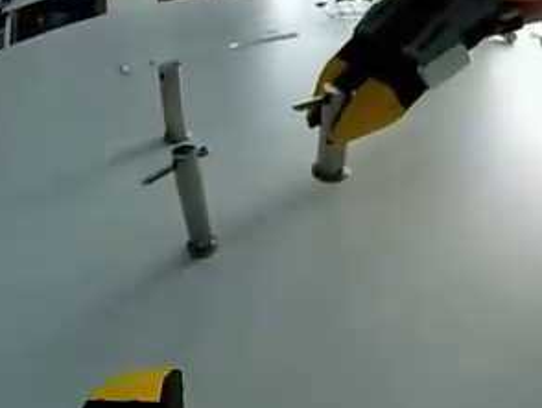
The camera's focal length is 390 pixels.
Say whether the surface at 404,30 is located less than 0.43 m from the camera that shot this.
yes

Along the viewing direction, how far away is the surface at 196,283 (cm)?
21.0 cm

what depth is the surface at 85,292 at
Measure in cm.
20.6 cm

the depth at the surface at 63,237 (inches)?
9.5 in

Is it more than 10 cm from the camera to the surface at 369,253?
yes

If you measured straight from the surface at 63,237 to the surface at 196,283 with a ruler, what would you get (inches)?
4.4 in

